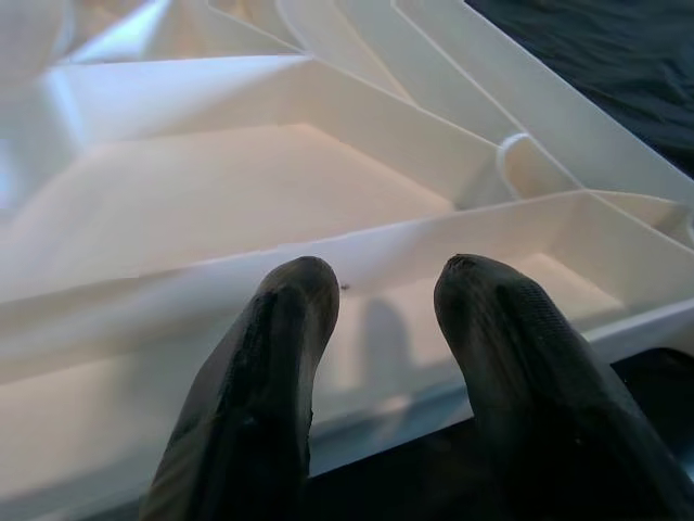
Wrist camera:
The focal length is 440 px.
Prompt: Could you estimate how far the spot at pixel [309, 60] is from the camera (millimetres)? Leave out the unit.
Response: 207

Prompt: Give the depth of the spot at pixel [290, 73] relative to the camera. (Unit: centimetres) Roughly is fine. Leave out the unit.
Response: 21

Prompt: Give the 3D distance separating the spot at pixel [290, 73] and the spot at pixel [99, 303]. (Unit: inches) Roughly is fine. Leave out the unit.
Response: 5

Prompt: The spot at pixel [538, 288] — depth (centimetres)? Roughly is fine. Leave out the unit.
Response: 8

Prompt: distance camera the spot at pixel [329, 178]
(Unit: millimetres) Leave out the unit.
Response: 206

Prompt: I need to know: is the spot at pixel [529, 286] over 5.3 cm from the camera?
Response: yep

